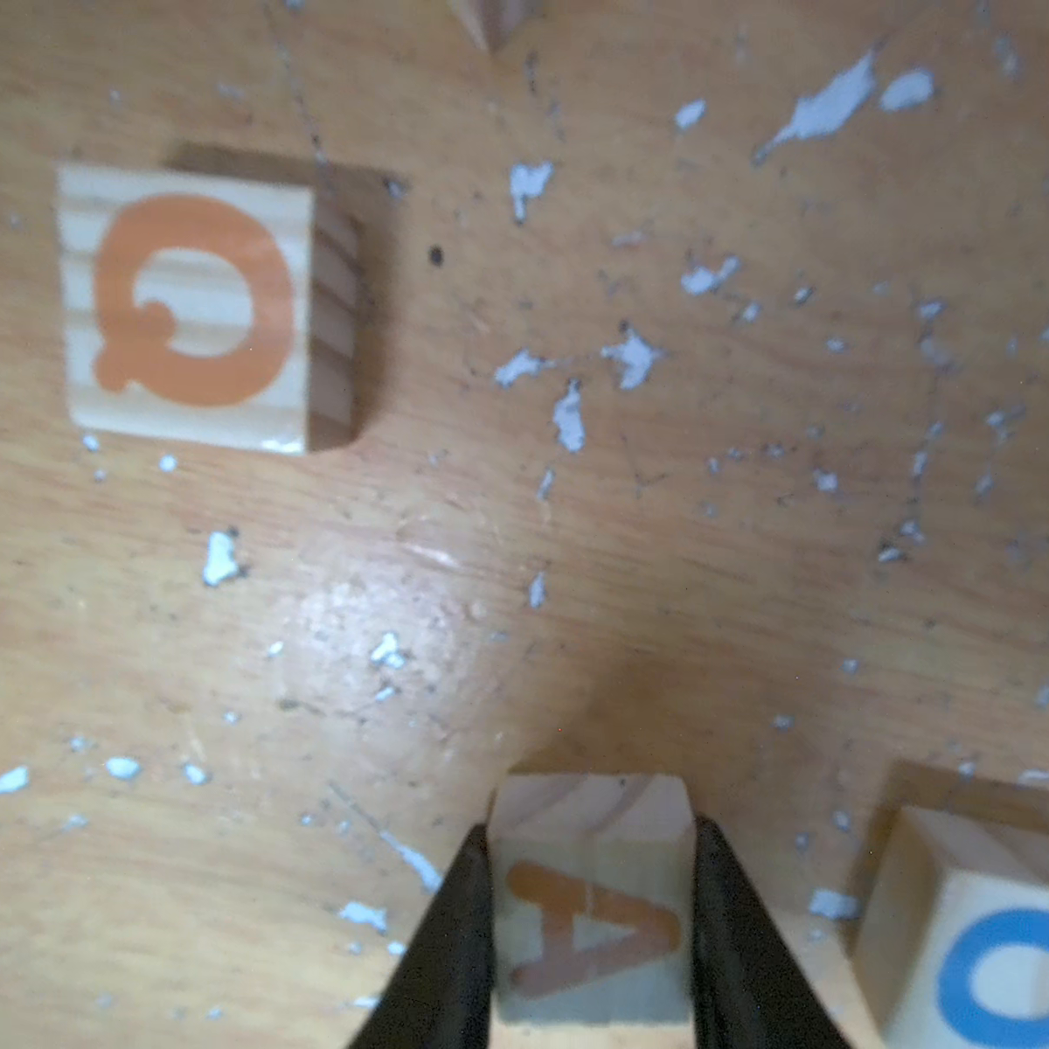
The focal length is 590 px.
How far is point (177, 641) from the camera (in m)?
0.09
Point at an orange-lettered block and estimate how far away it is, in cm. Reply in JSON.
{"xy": [591, 839], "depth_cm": 8.1}
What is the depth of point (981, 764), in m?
0.09
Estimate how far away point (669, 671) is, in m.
0.09
